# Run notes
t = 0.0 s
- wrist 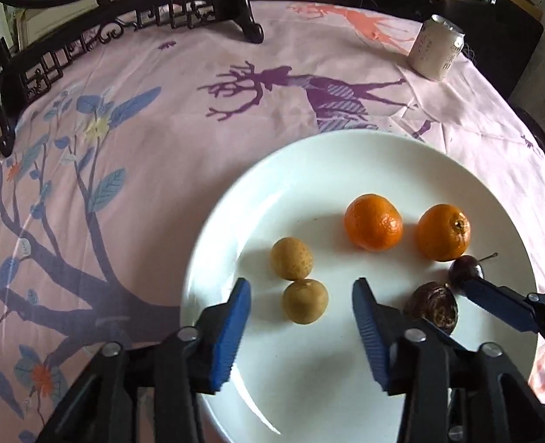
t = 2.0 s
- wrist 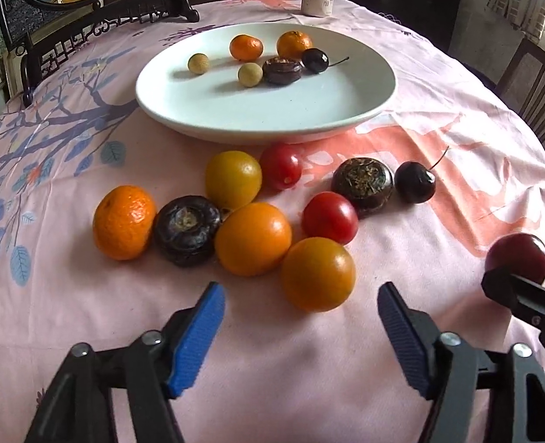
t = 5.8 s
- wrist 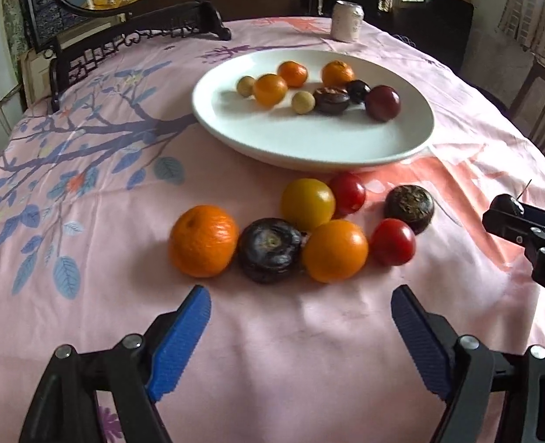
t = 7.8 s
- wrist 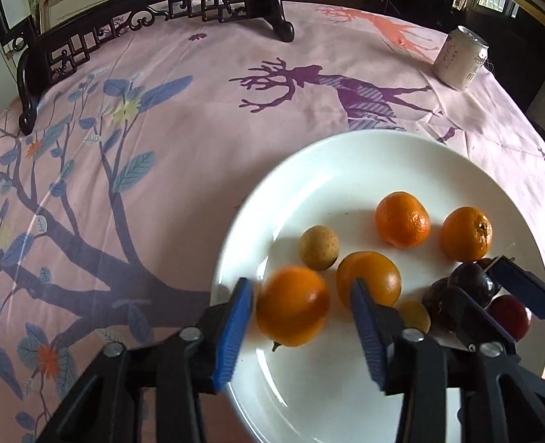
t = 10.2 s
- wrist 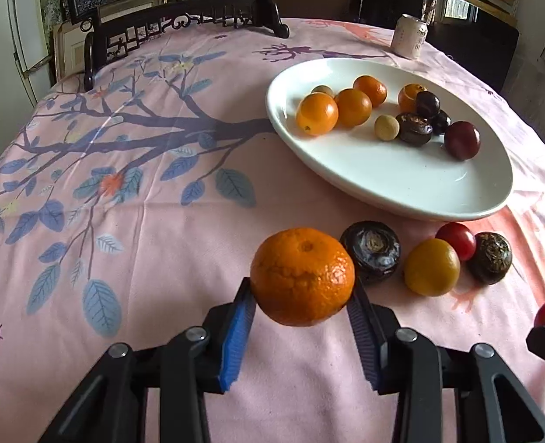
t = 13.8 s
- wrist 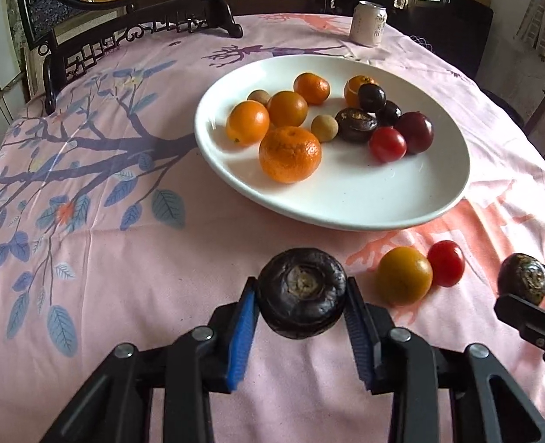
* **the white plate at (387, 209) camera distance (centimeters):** 18.8
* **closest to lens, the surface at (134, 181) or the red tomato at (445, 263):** red tomato at (445, 263)
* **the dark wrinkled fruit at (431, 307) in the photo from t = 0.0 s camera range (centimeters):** 13.3
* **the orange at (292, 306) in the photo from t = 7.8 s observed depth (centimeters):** 11.7
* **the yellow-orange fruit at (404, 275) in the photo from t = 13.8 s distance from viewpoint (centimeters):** 14.0
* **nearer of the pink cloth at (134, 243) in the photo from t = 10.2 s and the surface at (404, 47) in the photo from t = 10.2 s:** pink cloth at (134, 243) in the photo from t = 10.2 s
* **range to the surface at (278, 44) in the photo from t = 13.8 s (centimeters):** 38.7
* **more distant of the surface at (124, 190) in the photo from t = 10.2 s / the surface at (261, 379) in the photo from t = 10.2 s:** surface at (124, 190) in the photo from t = 10.2 s
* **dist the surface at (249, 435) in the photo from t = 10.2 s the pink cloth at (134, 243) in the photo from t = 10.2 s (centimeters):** 13.8
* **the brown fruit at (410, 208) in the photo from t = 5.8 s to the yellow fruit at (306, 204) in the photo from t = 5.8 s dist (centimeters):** 7.5
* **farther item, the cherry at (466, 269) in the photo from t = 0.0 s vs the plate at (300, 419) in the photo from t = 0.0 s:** cherry
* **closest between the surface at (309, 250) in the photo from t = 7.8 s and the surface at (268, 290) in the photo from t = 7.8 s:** surface at (268, 290) in the photo from t = 7.8 s
